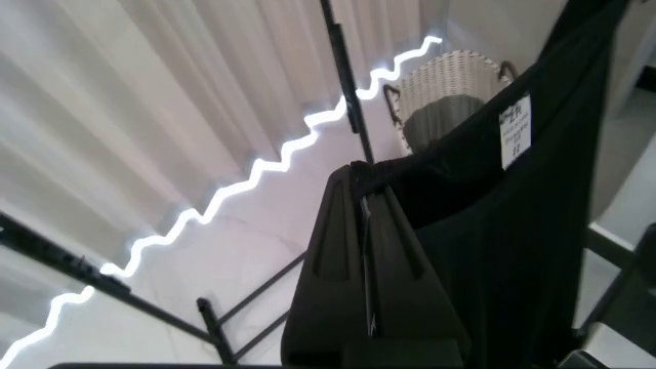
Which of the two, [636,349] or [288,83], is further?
[288,83]

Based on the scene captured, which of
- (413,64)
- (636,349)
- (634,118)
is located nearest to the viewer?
(636,349)

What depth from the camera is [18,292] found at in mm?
1226

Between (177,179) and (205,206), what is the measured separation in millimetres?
168

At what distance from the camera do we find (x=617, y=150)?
3.870 feet

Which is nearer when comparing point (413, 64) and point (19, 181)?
point (19, 181)

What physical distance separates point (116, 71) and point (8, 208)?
22.60 inches

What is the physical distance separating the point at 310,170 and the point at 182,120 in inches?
21.88

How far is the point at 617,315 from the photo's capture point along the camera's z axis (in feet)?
1.501

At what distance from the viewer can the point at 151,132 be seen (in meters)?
1.234

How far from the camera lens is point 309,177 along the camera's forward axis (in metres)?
1.457

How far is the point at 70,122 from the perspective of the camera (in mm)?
1051

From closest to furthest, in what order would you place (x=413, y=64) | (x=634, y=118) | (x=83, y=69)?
(x=83, y=69) → (x=634, y=118) → (x=413, y=64)

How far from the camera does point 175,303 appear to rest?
1.229 m

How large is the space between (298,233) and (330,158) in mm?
389

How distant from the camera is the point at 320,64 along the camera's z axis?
1.535 m

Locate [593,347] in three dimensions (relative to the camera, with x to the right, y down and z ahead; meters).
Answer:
(0.350, 0.211, 0.437)

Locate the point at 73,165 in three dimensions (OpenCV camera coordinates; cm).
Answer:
(-87.9, -7.9, 112.1)

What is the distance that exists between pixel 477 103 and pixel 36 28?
51.35 inches

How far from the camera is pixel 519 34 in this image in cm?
136.8

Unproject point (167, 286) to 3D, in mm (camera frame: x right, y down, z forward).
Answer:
(-627, 382, 1281)

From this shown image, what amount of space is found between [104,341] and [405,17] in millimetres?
1887

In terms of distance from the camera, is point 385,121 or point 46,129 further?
point 385,121
